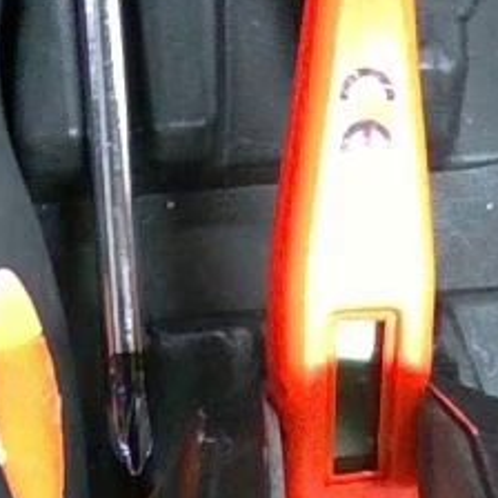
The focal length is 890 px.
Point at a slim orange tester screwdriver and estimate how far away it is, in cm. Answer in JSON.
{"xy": [354, 256], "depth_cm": 8.9}
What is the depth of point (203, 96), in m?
0.11
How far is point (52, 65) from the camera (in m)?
0.11
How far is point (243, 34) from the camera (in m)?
0.12
